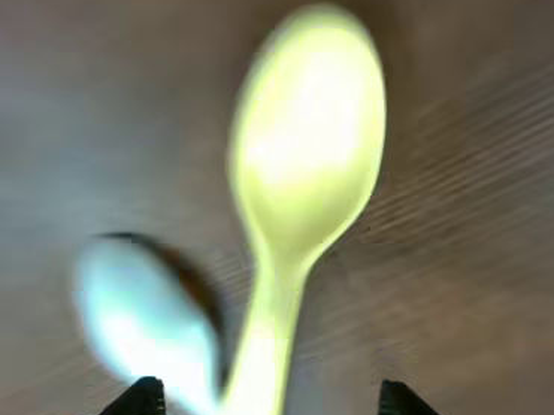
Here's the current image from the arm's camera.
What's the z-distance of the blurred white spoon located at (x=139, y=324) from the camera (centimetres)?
14.4 centimetres
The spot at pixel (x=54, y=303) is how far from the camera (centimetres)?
15.3 centimetres
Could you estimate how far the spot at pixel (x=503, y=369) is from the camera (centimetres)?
14.1 centimetres
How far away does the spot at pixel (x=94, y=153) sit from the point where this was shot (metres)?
0.134 metres
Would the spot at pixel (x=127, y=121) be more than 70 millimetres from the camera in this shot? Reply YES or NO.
YES
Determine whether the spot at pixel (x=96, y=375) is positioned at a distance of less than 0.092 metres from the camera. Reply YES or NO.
NO
